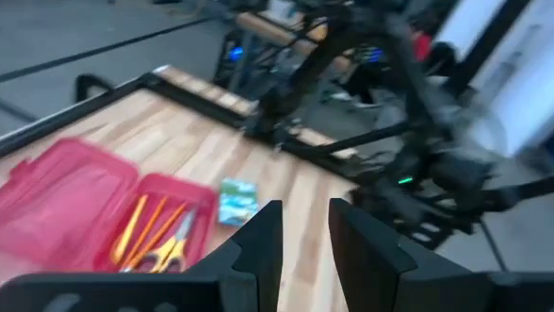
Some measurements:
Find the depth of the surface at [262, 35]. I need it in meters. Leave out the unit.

2.02

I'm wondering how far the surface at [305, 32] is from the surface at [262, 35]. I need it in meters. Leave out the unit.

0.29

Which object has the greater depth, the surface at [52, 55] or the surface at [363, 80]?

surface at [363, 80]

